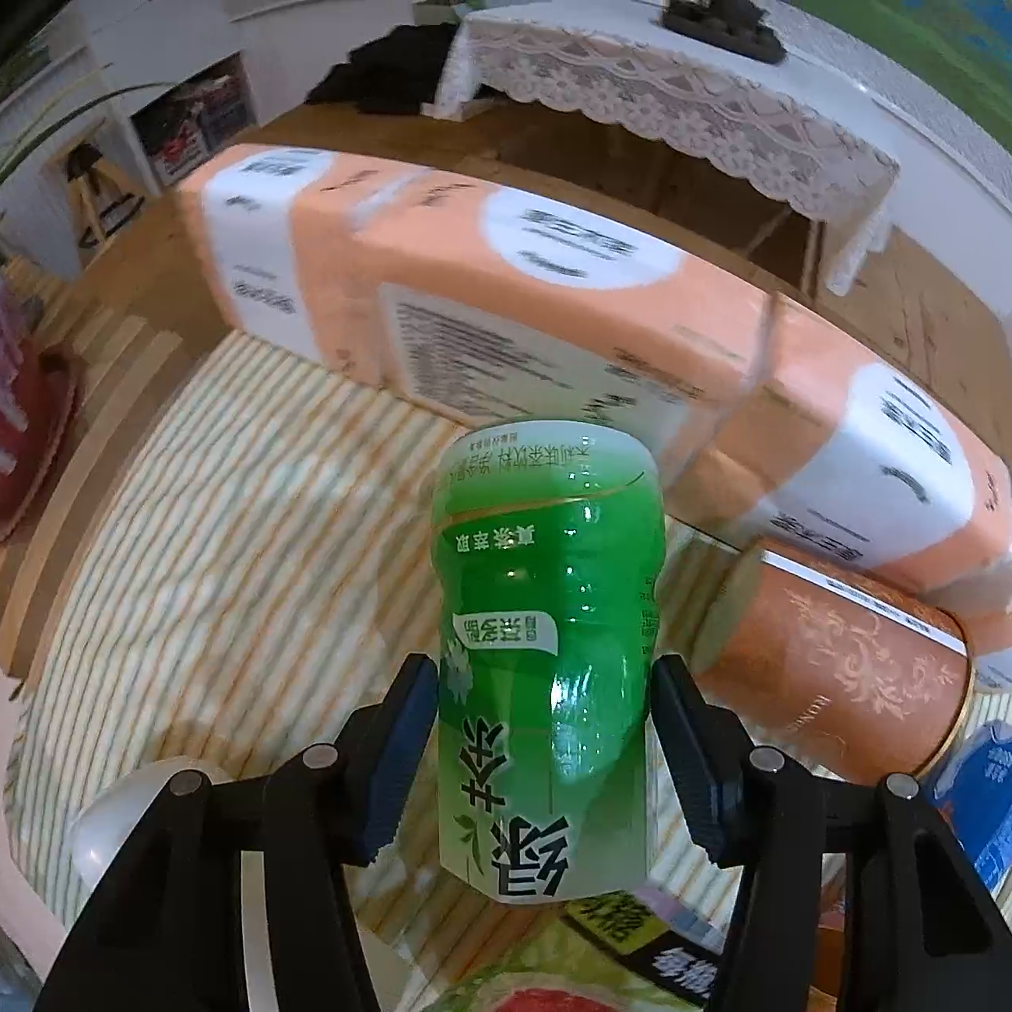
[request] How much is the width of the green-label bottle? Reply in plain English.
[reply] The green-label bottle is roughly 0.049 metres across.
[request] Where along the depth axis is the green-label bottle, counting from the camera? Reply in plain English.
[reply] The distance between the lens and the green-label bottle is 0.106 metres.
